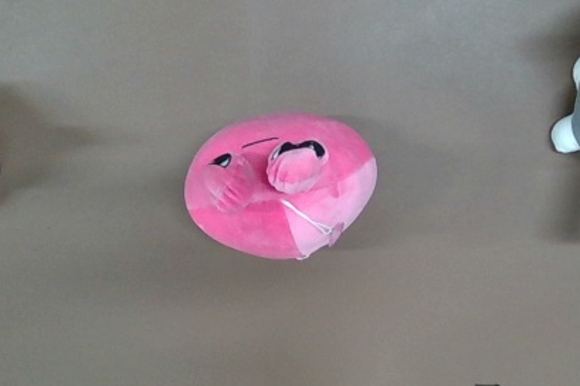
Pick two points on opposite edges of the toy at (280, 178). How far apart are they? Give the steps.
True size: about 13.8 cm
Edges: (280, 114), (280, 257)
Size in the image = 257 - 114 = 143 px
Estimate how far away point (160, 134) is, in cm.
62.5
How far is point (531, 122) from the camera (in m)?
0.619
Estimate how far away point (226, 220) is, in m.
0.500
